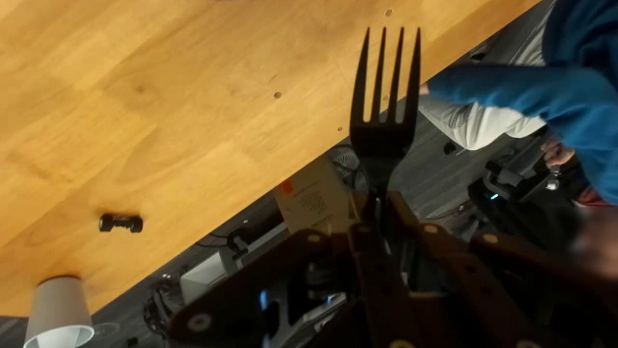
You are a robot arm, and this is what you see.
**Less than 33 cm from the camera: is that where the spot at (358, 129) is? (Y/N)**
Y.

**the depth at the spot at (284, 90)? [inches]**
~16.8 in.

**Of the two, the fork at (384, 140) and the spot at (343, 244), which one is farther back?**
The fork at (384, 140).

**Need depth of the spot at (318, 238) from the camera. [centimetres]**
~12.0 cm.

